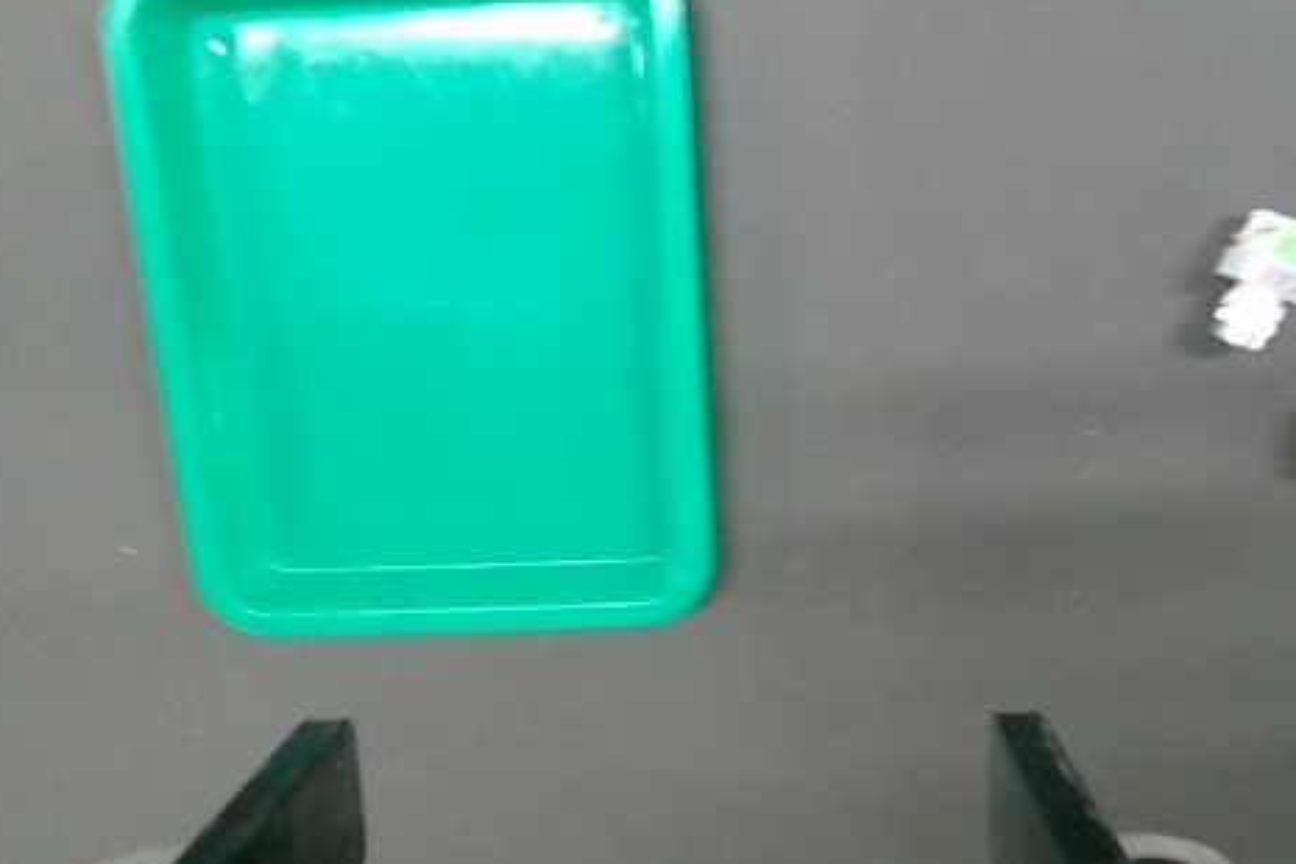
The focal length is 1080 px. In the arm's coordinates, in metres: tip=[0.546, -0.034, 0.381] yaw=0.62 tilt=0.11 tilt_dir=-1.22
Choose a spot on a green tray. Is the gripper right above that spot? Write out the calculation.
Green tray: at (408, 157)
Where the gripper would land: (748, 356)
Offset right in the picture ~ -0.163 m
Offset up in the picture ~ 0.102 m
Picture right, in the arm's axes = (cos(yaw), sin(yaw)) = (cos(0.62), sin(0.62)) = (0.814, 0.581)
Picture up, in the arm's axes = (-sin(yaw), cos(yaw)) = (-0.581, 0.814)
Move = offset right * picture right + offset up * picture up = -0.163 * (0.814, 0.581) + 0.102 * (-0.581, 0.814) = (-0.192, -0.012) m
Target = tip + move = (0.546, -0.034) + (-0.192, -0.012) = (0.354, -0.046) m
Distance to move = sqrt((-0.192)**2 + (-0.012)**2) = 0.192 m
Lined up (within 0.02 m)? 0.192 >= 0.02, so no
